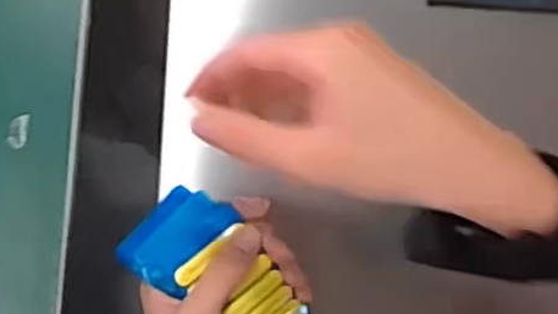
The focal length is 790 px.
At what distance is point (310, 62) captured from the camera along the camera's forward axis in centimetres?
35.0

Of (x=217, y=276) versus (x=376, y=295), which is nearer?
(x=217, y=276)

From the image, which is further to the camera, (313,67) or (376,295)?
(376,295)

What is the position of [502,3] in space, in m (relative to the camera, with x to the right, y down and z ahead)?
(0.150, -0.103, 0.550)

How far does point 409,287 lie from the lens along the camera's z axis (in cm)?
64.6

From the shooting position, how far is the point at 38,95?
0.578m

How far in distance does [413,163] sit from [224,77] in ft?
0.328

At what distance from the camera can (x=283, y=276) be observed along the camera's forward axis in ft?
1.550

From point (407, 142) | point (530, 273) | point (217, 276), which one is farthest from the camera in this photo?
point (217, 276)

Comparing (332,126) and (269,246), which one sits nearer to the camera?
(332,126)

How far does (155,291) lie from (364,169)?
0.560 ft

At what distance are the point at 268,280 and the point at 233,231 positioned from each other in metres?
0.038

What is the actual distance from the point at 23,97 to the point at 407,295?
0.341 metres

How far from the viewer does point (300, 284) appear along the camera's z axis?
47.5 centimetres

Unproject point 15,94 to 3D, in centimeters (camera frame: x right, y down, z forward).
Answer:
(-19.2, -4.6, 56.3)

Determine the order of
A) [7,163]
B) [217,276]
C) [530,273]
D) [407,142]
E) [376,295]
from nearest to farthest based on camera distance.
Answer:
[407,142] < [530,273] < [217,276] < [7,163] < [376,295]

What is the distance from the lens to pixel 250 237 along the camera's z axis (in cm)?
45.7

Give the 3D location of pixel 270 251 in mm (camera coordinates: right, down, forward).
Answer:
(-5, 57, 471)

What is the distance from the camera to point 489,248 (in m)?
0.404

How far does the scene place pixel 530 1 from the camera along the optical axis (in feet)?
1.809

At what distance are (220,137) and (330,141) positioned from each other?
5.1 centimetres

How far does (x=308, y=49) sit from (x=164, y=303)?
187 millimetres

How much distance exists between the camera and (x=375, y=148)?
352mm
